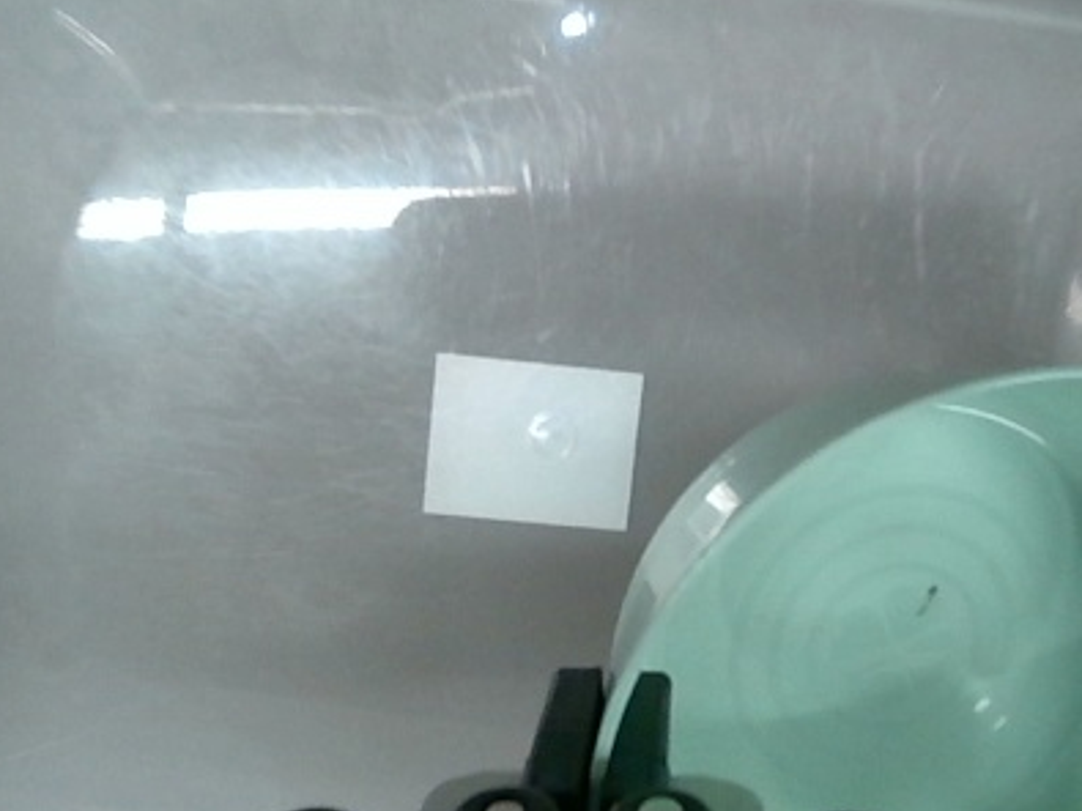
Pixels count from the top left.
1. how wide would u say the white label is
(in metres)
~0.045 m.
2. Which is further off, the white label or the bowl?
The white label.
